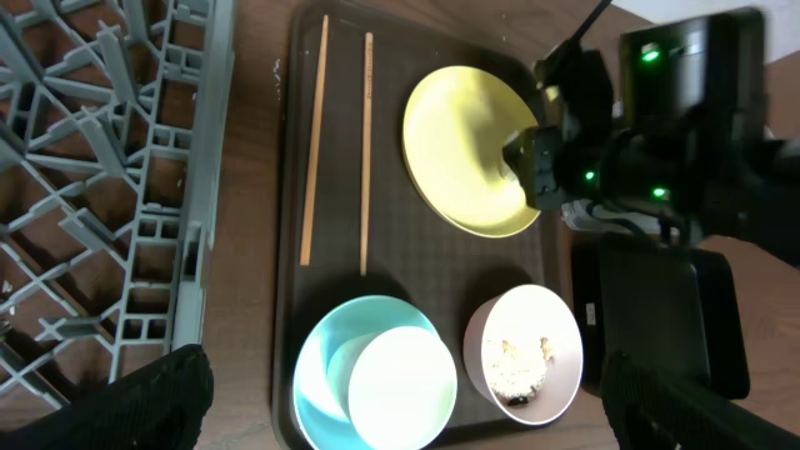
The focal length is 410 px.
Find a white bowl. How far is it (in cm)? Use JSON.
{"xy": [529, 311], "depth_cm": 40.2}
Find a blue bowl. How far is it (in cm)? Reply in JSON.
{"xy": [376, 313], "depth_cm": 30.2}
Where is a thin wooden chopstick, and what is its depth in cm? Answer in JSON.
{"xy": [323, 43], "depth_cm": 37.8}
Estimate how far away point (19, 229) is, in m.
0.252
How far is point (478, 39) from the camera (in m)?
0.478
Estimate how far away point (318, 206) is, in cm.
34.4
